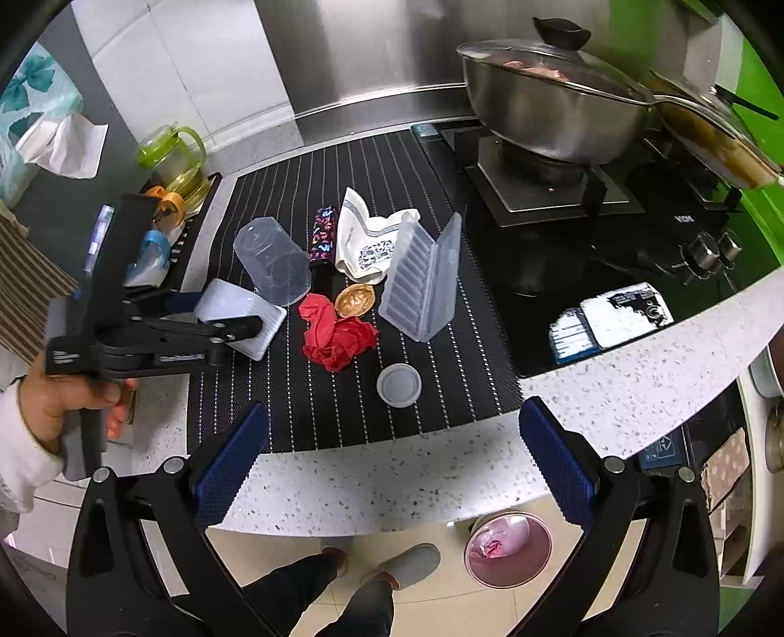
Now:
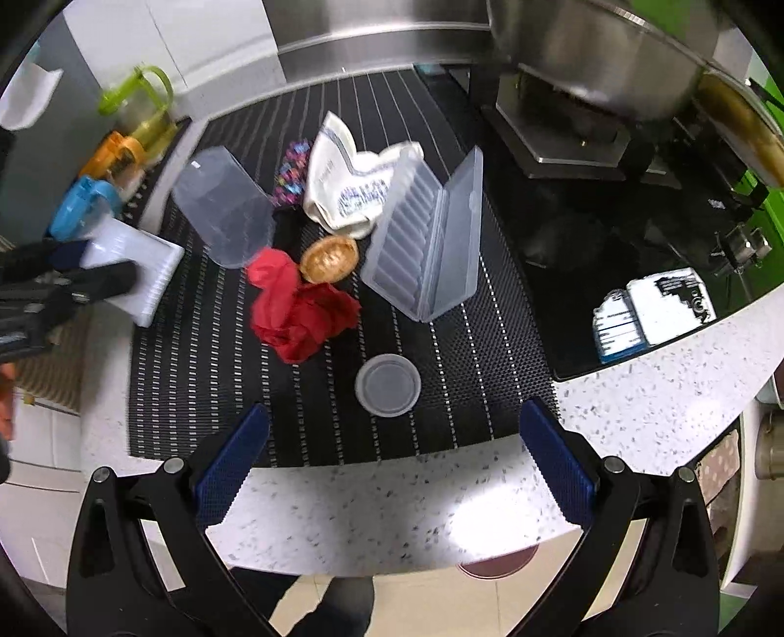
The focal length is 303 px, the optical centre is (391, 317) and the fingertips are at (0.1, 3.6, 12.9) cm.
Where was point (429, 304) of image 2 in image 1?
[426, 329]
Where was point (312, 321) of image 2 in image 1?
[346, 343]
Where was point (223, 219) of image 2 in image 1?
[274, 270]
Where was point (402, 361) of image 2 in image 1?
[408, 368]
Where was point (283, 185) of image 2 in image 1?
[317, 245]
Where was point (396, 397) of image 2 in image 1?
[405, 393]
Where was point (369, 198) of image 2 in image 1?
[381, 254]
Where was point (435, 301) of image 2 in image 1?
[430, 327]
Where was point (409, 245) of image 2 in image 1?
[411, 288]
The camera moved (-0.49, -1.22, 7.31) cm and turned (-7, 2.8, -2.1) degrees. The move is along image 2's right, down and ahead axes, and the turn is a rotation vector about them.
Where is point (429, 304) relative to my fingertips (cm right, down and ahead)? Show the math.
Match in image 1: (426, 329)
Lens distortion: small
Without the rotation = (426, 329) rotated by (7, -2.8, 2.1) degrees = (411, 293)
Disparity in x = 411 − 429 = -18 px
Pixels from centre = 411 − 391 = 20 px
Depth = (focal length × move right − pixels from centre × move ahead) ÷ disparity = (303 × (-0.49) − 20 × 7.31) ÷ (-18) = (-148.47 − 146.2) ÷ (-18) = -294.67 ÷ (-18) = 16.4 cm
Right of the camera = (x − centre x) × depth ÷ focal length = (429 − 391) × 16.4 ÷ 303 = 2.1 cm
Down from the camera = (y − centre y) × depth ÷ focal length = (304 − 317) × 16.4 ÷ 303 = -0.7 cm
Offset = (right, down, depth) − fingertips = (2.1, -0.7, 16.4) − (0.1, 3.6, 12.9) = (2.0, -4.3, 3.5) cm
Would the fingertips close on that exact spot? no
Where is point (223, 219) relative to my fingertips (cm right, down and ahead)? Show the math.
Match in image 1: (274, 270)
Lens distortion: too large to triangulate
Depth ≈ 16.2 cm
Right of the camera ≈ -10.5 cm
Down from the camera ≈ -6.2 cm
Offset = (right, down, depth) − fingertips = (-10.5, -6.2, 16.2) − (0.1, 3.6, 12.9) = (-10.6, -9.8, 3.3) cm
Would the fingertips close on that exact spot? no
